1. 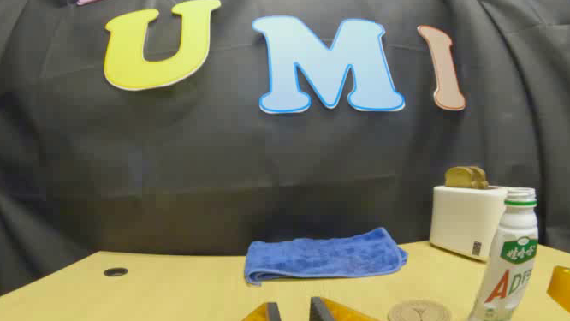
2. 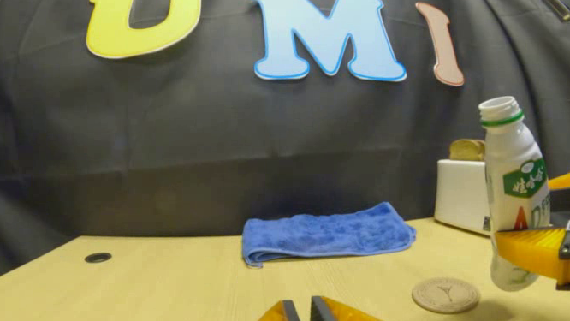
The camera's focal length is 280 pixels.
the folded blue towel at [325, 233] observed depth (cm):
50
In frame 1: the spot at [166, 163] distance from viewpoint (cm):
62
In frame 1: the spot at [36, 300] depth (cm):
25
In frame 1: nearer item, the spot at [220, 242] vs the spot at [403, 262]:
spot at [403, 262]
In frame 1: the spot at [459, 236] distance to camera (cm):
51
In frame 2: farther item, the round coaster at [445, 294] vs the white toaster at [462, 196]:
white toaster
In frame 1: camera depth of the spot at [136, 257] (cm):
60
